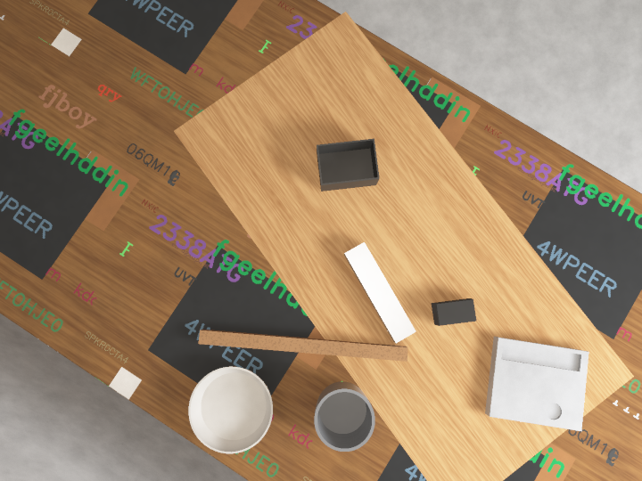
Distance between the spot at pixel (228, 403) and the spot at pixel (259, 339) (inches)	3.7 inches
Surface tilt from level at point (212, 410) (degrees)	0 degrees
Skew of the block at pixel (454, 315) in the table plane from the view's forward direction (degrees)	84 degrees
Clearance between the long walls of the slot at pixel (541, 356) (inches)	0.9 inches
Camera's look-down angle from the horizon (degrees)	84 degrees
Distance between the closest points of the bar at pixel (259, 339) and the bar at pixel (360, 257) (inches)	0.2 inches
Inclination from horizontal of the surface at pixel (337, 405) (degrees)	0 degrees
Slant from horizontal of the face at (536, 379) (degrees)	0 degrees
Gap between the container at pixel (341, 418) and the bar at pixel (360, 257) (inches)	2.9 inches
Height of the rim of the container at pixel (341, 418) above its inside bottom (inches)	2.1 inches
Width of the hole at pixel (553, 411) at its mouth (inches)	0.8 inches
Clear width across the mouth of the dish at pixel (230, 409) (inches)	4.0 inches
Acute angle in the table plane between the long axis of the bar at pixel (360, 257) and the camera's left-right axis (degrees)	61 degrees
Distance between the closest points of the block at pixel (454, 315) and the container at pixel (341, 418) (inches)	5.1 inches
